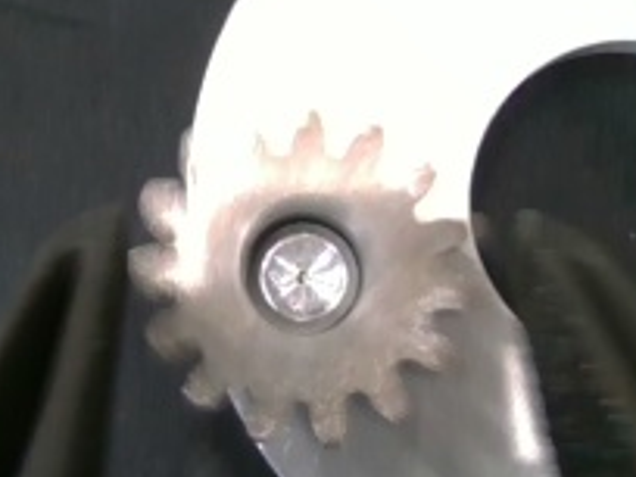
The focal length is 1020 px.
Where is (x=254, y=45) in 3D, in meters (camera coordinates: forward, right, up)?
(0.160, -0.010, 0.030)

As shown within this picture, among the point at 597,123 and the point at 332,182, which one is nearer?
the point at 332,182

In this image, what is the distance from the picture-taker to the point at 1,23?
0.539 ft

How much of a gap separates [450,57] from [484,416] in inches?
2.23

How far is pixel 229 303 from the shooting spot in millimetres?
120

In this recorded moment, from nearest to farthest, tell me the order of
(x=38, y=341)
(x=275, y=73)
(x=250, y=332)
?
(x=38, y=341) → (x=250, y=332) → (x=275, y=73)

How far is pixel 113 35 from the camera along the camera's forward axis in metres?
0.166

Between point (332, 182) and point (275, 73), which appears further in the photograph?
point (275, 73)

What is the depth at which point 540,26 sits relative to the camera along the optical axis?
6.47 inches

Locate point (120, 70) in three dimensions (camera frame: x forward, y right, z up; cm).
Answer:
(16.5, -3.3, 2.8)

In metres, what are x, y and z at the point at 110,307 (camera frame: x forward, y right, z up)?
(0.105, -0.022, -0.007)

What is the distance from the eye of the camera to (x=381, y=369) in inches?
4.90

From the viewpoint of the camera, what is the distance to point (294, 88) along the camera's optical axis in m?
0.160

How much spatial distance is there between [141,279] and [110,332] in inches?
0.70

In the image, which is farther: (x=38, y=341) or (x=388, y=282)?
(x=388, y=282)

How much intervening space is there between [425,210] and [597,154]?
0.032 meters

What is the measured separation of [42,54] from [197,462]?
72 mm

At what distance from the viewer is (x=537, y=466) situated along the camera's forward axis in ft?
0.524

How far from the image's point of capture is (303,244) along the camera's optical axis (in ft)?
0.411

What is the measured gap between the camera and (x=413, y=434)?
0.159 meters

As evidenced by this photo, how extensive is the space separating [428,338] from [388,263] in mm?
11

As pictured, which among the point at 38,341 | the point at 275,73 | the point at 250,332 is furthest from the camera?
the point at 275,73

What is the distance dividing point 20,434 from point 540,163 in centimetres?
10.7
